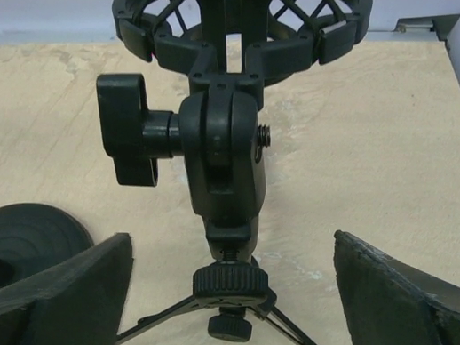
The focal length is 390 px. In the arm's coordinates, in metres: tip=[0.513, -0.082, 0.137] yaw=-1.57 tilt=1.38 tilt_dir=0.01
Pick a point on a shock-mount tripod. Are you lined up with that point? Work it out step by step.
Shock-mount tripod: at (213, 134)
Spot straight below the gripper: (233, 241)
Error right in the picture: about -0.002 m
Error up in the picture: about -0.006 m (measured parallel to the ground, though from here the point appears above the landing spot)
Picture right, in the arm's axes = (cos(yaw), sin(yaw)) = (cos(-1.57), sin(-1.57)) = (0.001, -1.000)
Picture up, in the arm's axes = (-sin(yaw), cos(yaw)) = (1.000, 0.001)
Move = error right * picture right + error up * picture up = -0.002 * (0.001, -1.000) + (-0.006) * (1.000, 0.001) = (-0.006, 0.002) m
New position = tip + move = (0.513, -0.082) + (-0.006, 0.002) = (0.507, -0.080) m
Distance to move = sqrt((-0.006)^2 + 0.002^2) = 0.006 m
Lined up (within 0.02 m)? 0.006 < 0.02, so yes
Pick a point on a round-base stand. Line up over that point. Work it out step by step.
Round-base stand: at (30, 234)
Spot straight below the gripper: (233, 241)
Error right in the picture: about -0.140 m
Error up in the picture: about 0.046 m
Picture right, in the arm's axes = (cos(yaw), sin(yaw)) = (cos(-1.57), sin(-1.57)) = (0.001, -1.000)
Picture up, in the arm's axes = (-sin(yaw), cos(yaw)) = (1.000, 0.001)
Move = error right * picture right + error up * picture up = -0.140 * (0.001, -1.000) + 0.046 * (1.000, 0.001) = (0.046, 0.140) m
New position = tip + move = (0.513, -0.082) + (0.046, 0.140) = (0.559, 0.058) m
Distance to move = sqrt(0.046^2 + 0.140^2) = 0.147 m
Lined up to begin with (within 0.02 m)? 0.147 >= 0.02, so no
